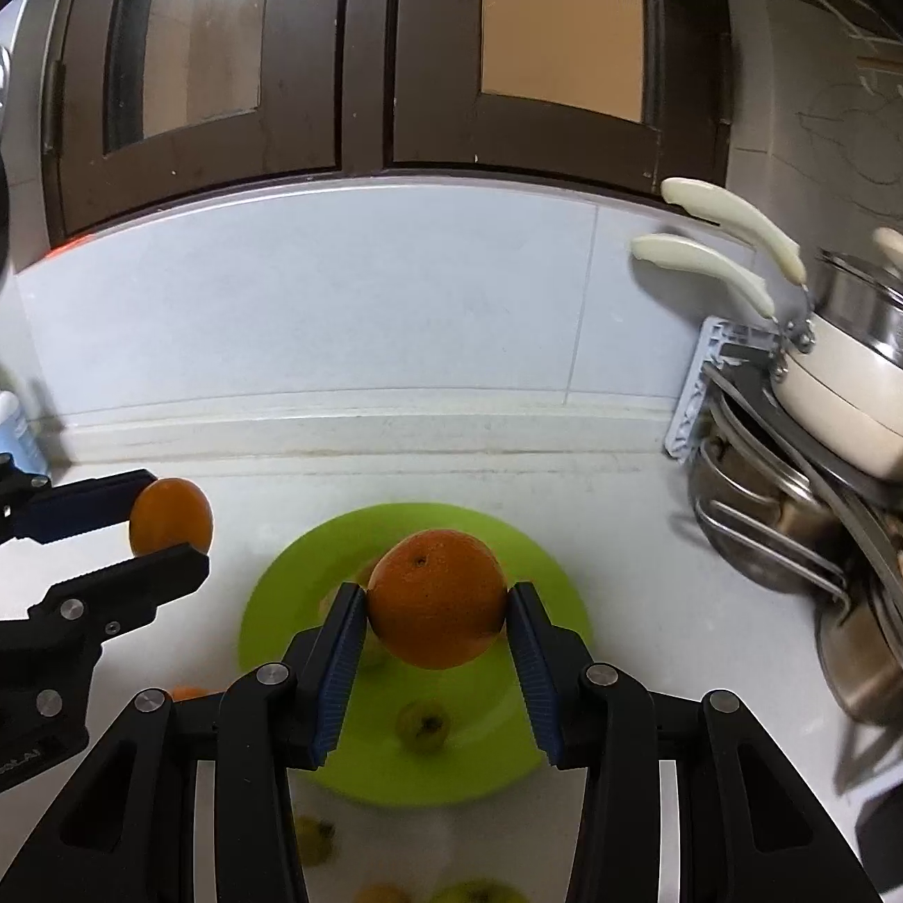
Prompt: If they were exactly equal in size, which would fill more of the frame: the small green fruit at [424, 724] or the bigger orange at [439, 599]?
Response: The bigger orange.

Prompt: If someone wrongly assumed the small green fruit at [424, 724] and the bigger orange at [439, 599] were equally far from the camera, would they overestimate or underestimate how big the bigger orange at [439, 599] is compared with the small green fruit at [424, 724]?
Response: Overestimate.

